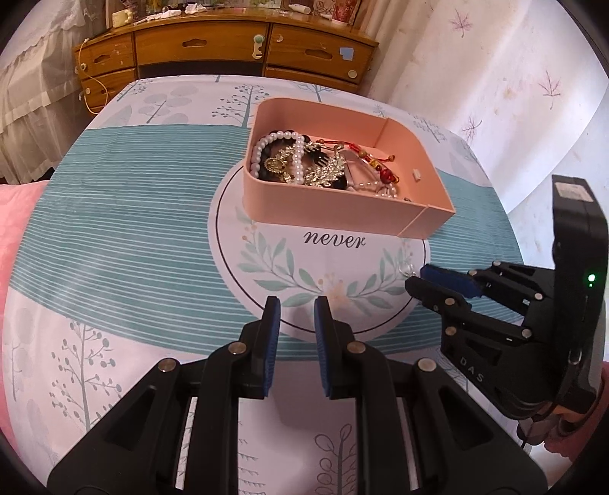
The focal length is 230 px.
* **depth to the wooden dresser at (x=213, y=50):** 0.55 m
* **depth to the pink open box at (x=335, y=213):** 0.18 m
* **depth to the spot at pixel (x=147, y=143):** 0.21 m
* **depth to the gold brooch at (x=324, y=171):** 0.19 m
